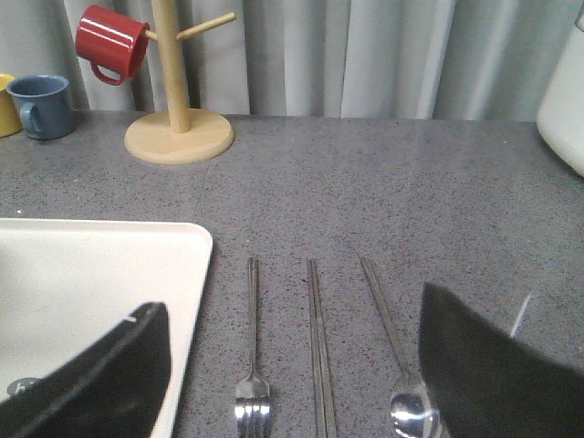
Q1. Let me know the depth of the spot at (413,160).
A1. Approx. 61.3 centimetres

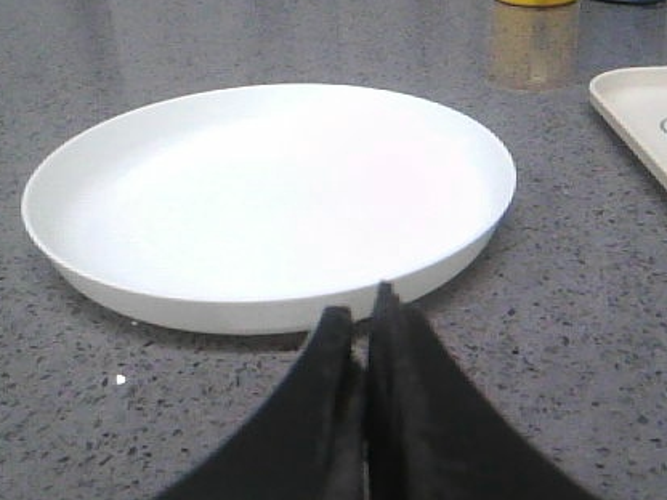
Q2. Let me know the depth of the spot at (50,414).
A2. Approx. 22.0 centimetres

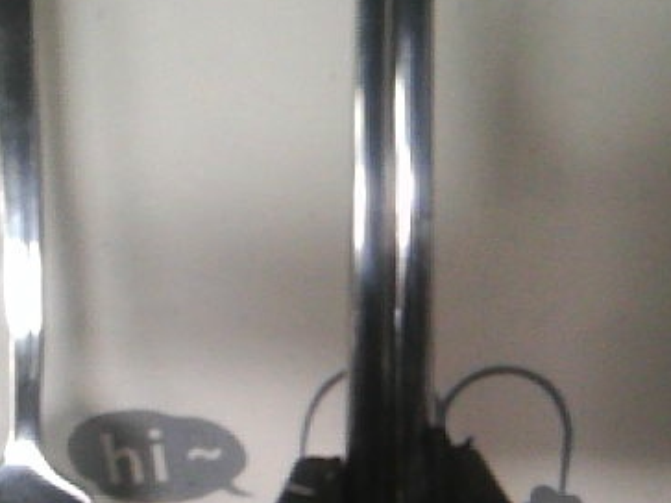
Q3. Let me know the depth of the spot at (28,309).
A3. Approx. 16.1 centimetres

